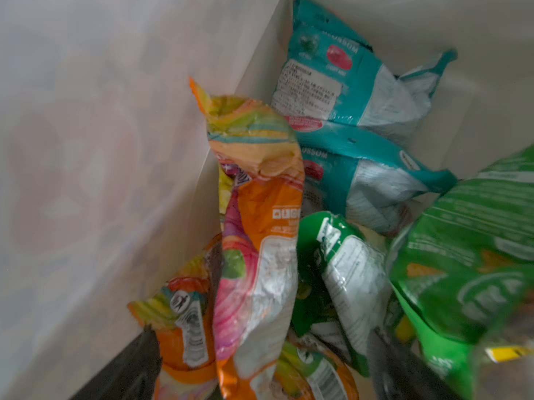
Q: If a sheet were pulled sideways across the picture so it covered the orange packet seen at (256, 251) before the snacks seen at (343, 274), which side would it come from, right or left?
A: left
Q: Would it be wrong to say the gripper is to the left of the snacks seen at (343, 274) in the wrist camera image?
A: no
